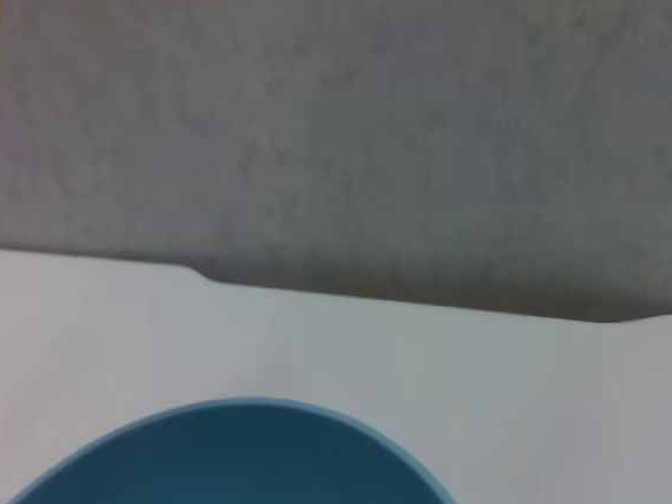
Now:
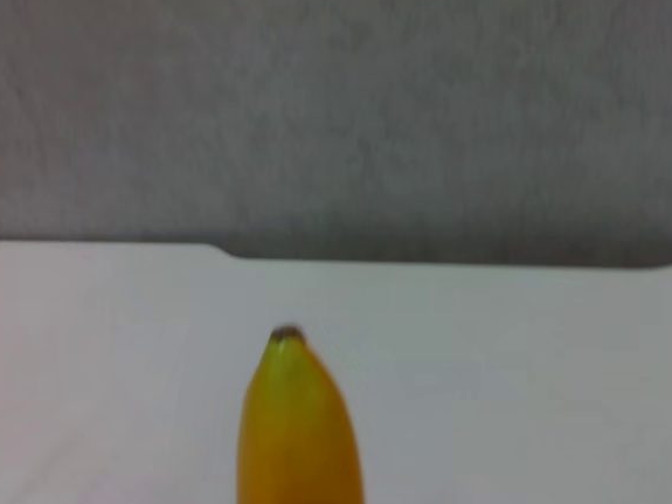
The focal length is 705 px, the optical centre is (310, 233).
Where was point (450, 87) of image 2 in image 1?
[435, 133]
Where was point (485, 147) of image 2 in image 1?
[464, 194]
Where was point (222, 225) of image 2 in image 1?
[204, 249]
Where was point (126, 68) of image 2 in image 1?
[126, 88]
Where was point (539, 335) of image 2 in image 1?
[501, 378]
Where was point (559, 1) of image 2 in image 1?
[542, 61]
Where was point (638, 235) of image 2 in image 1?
[605, 292]
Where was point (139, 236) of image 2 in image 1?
[121, 254]
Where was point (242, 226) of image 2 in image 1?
[224, 252]
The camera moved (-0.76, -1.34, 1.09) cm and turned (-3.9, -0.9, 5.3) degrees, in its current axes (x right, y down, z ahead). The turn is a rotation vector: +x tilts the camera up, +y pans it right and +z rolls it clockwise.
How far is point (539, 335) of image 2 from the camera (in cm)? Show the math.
In image 1: (501, 378)
Lens distortion: small
With the camera's turn undone = (501, 378) rotated by (3.9, 0.9, -5.3) degrees = (521, 311)
Shift in y = 311 - 335 = -24 px
Pixels from centre = 311 - 233 = 78 px
Depth = (focal length * move down - pixels from centre * move ahead) / shift = (705 * (-1.34) - 78 * 1.09) / (-24) = (-944.7 - 85.02) / (-24) = -1029.72 / (-24) = 42.9 cm
